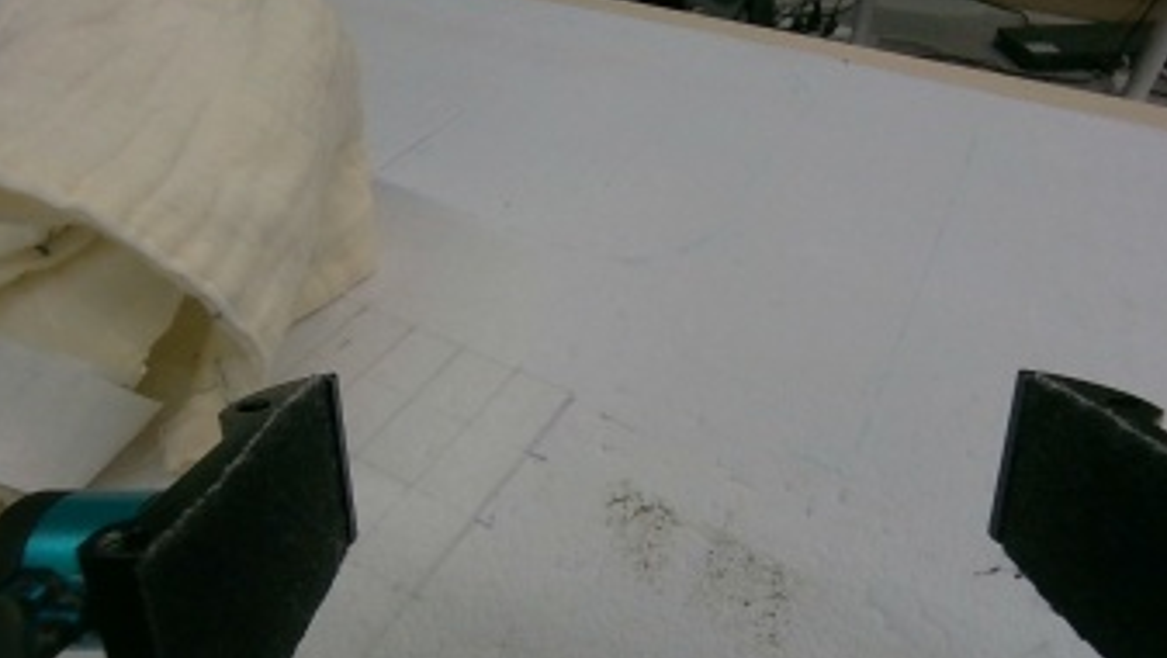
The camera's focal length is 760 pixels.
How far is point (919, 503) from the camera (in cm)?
18.7
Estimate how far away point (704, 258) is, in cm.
25.9
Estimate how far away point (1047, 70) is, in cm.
184.9
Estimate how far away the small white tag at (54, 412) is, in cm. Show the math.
Physical span ≈ 3.1 cm
Endpoints: (18, 486), (80, 363)
Span in pixels = sqrt((80 - 18)^2 + (486 - 363)^2) = 138 px
Distance = focal length * physical span / span in pixels = 760 * 3.1 / 138 = 17.1 cm
